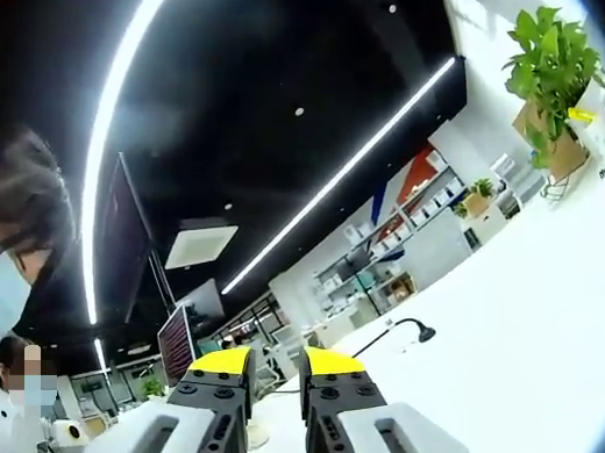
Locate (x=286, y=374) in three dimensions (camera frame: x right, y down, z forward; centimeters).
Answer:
(-20.7, 241.8, 346.6)

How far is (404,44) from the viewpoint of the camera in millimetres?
2245

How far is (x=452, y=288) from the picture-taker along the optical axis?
60.4 centimetres

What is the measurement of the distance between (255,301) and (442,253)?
5037mm

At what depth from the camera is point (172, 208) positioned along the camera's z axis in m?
2.540

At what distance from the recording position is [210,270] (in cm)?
411.6

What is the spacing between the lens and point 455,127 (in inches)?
160.62

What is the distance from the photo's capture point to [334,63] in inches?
83.64

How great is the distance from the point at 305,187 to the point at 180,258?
2134 mm

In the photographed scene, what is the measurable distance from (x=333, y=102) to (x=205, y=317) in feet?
8.570

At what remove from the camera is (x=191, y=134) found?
1966 millimetres

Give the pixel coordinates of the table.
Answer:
[513,344]

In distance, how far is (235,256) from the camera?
4218 mm

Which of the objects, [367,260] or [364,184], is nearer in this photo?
[367,260]

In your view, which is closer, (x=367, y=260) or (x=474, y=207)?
(x=474, y=207)

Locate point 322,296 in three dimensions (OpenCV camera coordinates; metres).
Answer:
(0.455, 1.509, 5.117)

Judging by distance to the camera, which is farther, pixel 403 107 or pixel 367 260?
pixel 367 260

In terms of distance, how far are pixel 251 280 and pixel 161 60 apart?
15.158 ft
